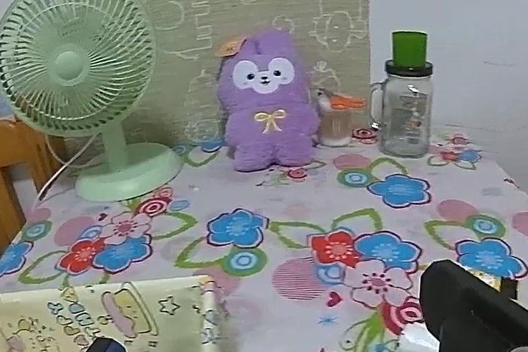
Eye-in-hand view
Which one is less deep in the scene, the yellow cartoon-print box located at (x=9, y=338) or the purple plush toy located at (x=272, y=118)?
the yellow cartoon-print box

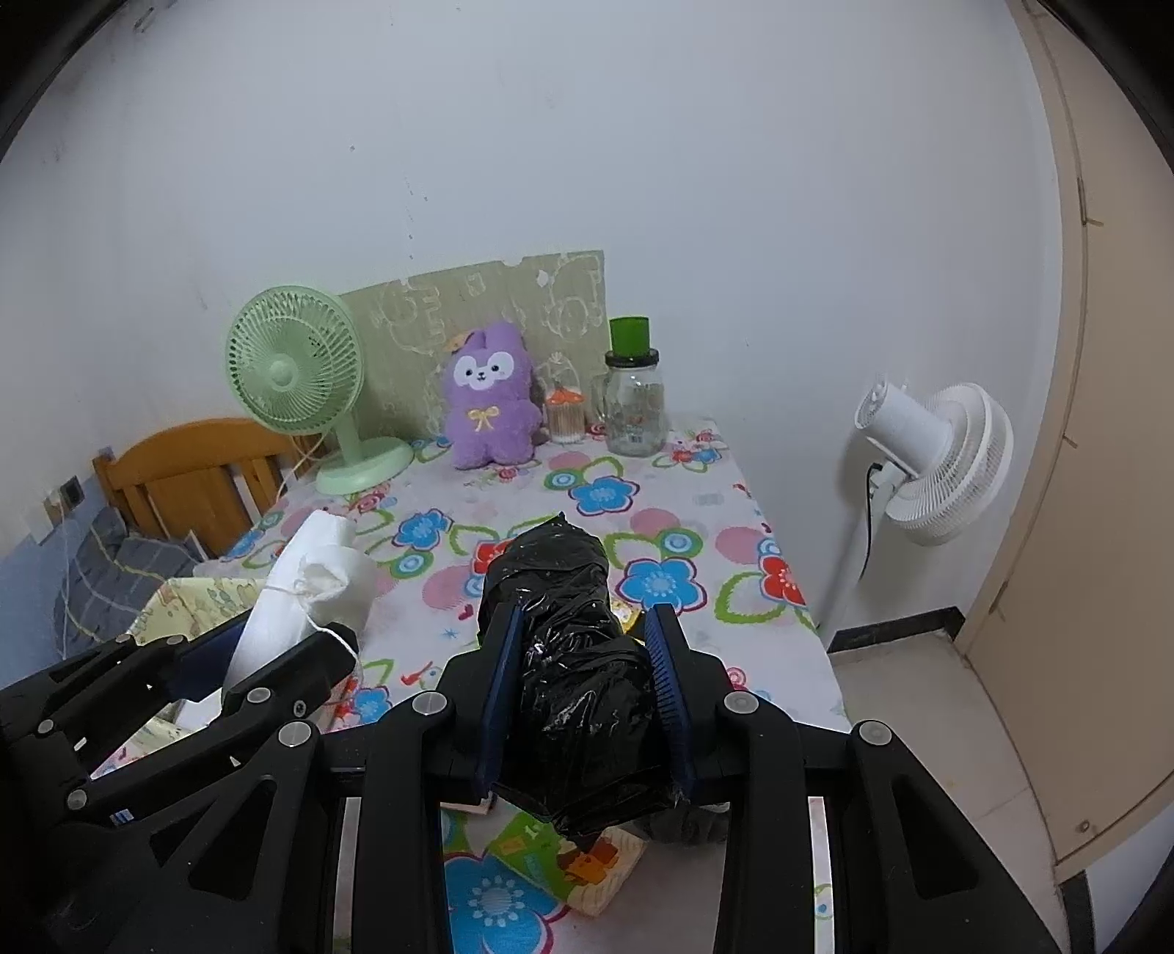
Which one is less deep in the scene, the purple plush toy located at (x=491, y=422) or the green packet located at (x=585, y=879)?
the green packet

